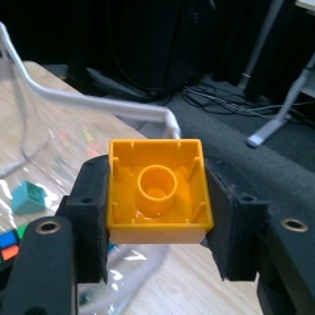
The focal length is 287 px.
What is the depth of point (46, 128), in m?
0.487
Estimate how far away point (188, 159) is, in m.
0.102
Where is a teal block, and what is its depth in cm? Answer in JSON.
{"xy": [27, 197], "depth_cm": 34.7}
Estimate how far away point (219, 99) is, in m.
1.907
